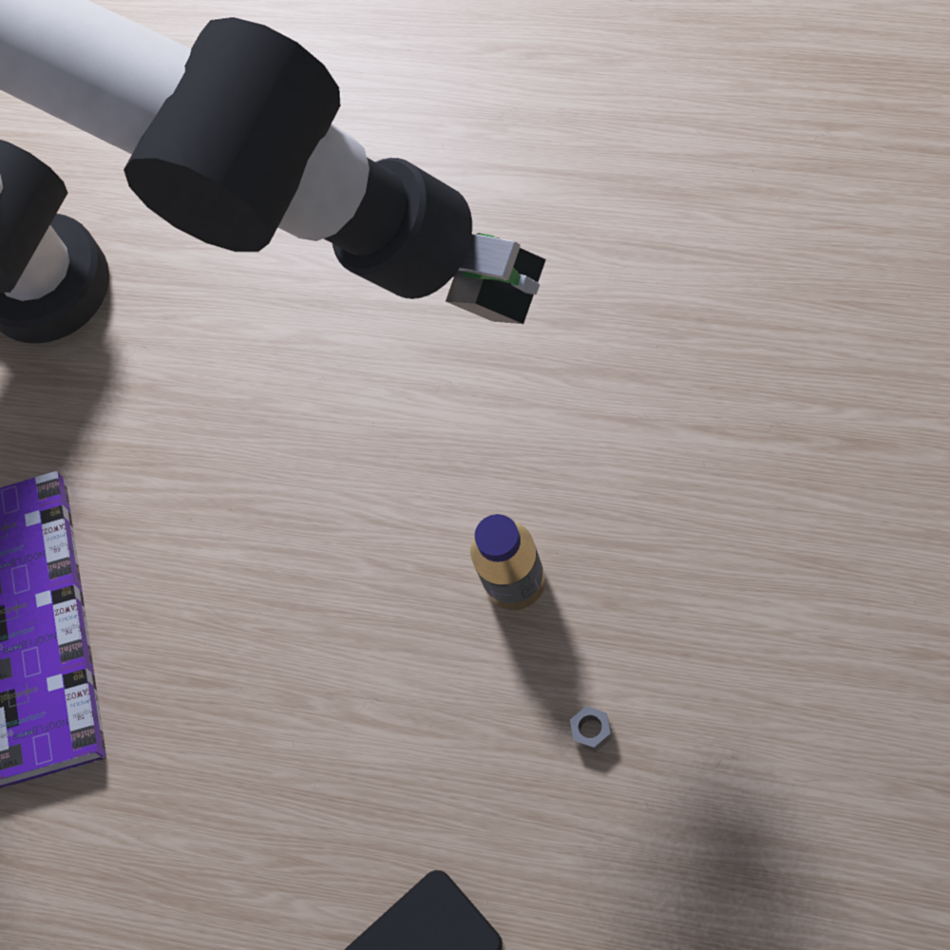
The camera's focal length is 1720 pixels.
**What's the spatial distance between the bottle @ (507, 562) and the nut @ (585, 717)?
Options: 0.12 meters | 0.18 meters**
0.12 meters

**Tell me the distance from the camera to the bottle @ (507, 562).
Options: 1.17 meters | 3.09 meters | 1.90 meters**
1.17 meters

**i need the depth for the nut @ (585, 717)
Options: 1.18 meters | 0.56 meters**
1.18 meters

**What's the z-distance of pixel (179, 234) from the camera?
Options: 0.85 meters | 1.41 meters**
1.41 meters

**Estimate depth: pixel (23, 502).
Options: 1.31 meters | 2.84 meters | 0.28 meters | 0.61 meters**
1.31 meters

